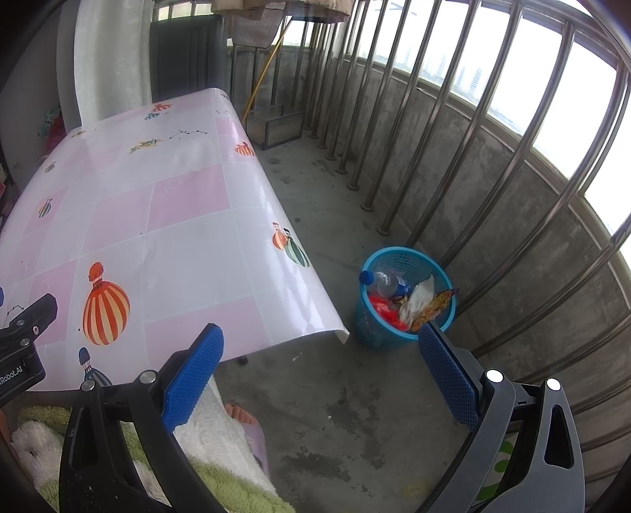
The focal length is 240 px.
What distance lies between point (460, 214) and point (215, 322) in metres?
0.765

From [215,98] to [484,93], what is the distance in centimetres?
67.6

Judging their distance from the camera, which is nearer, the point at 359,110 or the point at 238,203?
the point at 238,203

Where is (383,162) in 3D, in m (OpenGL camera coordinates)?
(0.226, 0.361, -0.826)

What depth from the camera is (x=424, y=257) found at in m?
0.576

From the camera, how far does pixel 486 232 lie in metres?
0.592

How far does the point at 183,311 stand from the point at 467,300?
25.33 inches

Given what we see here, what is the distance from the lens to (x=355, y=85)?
36.50 inches

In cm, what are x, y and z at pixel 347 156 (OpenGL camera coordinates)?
(11.9, 51.0, -110.3)

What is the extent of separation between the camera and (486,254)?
0.609 metres

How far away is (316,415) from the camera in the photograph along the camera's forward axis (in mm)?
496

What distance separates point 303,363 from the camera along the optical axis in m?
0.573

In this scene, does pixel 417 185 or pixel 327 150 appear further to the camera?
pixel 327 150

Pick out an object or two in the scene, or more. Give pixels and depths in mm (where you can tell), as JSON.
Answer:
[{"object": "blue mesh trash basket", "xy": [406, 262]}, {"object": "plastic bottle", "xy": [384, 281], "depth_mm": 546}, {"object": "metal frame box", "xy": [275, 122], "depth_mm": 1134}, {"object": "snack wrapper", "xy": [438, 304], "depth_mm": 518}]

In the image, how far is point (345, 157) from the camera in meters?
1.106

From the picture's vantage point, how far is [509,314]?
55.1 centimetres

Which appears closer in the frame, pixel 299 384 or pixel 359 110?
pixel 299 384

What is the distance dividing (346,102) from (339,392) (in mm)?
1210
